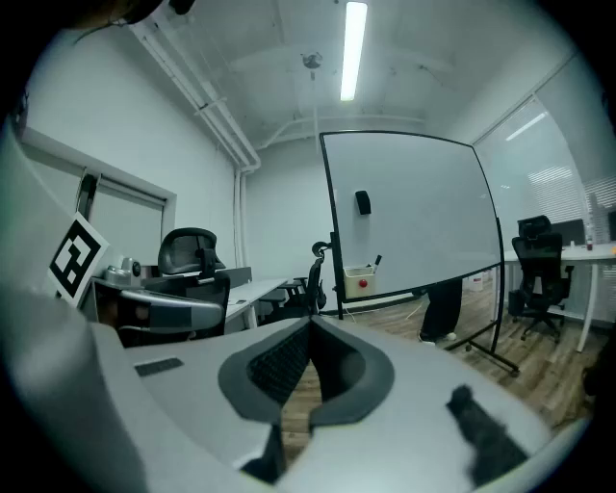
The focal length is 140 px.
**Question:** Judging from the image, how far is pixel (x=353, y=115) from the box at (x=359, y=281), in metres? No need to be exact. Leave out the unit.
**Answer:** 3.1

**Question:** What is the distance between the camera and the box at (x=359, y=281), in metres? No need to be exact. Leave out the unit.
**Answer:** 0.5

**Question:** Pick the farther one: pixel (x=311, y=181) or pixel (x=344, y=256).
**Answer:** pixel (x=311, y=181)

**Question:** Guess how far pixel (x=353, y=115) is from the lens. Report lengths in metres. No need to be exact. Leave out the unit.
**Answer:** 2.1

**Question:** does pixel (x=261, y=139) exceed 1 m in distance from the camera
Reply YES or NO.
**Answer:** YES.

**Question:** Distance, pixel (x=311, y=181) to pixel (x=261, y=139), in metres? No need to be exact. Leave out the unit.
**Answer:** 1.3

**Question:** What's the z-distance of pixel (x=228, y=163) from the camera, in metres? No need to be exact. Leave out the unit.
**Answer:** 2.1

